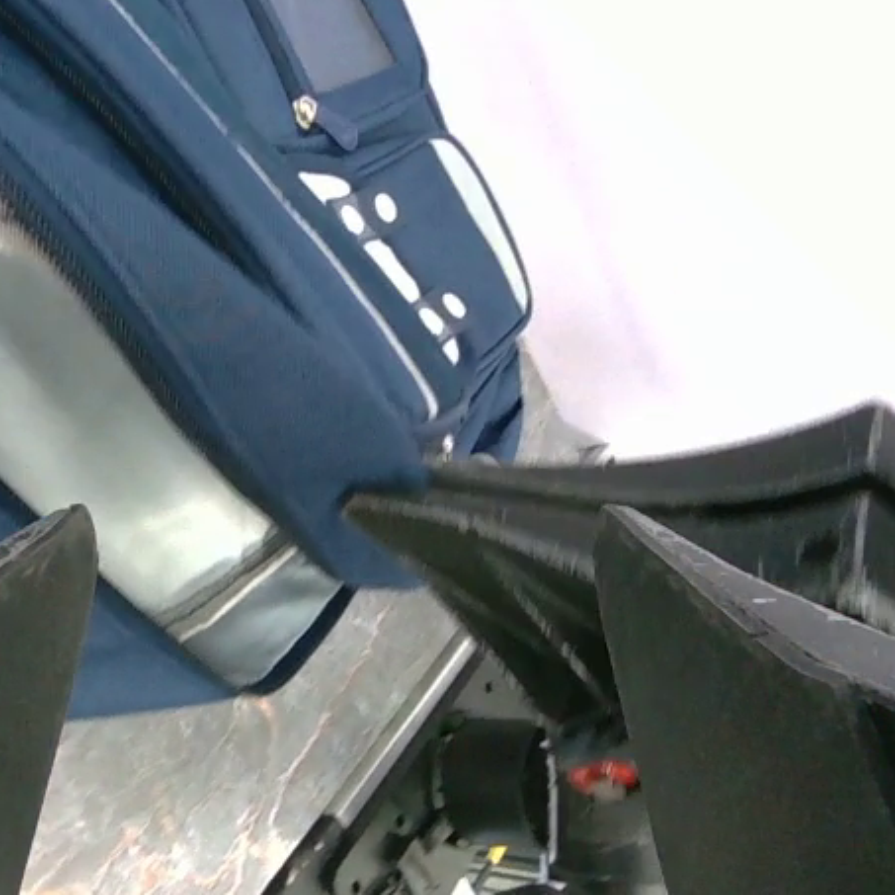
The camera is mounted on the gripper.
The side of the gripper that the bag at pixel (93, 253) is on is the left.
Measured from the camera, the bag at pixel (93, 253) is 18.2 cm away.
